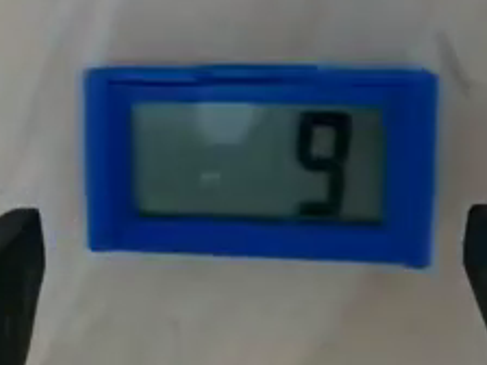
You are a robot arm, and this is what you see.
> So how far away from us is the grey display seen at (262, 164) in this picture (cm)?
It's about 14.1 cm away.
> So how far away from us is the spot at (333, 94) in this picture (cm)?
It's about 13.5 cm away.
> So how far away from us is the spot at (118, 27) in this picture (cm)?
It's about 14.1 cm away.
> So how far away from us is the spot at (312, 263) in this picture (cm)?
It's about 15.1 cm away.
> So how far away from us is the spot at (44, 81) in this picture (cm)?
It's about 14.5 cm away.
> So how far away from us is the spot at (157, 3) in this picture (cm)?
It's about 13.8 cm away.
